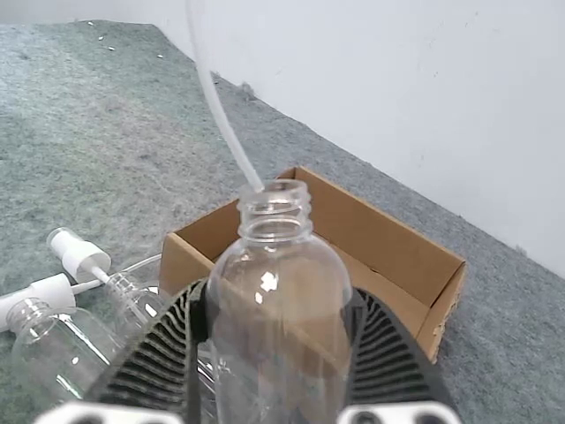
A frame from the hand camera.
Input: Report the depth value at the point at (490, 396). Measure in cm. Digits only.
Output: 27.0
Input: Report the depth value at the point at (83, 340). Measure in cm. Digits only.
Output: 22.1
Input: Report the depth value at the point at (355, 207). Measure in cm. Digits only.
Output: 32.8
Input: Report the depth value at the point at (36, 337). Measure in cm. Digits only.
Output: 20.9
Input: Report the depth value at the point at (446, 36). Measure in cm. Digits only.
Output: 42.0
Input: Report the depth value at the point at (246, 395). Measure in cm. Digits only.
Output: 11.2
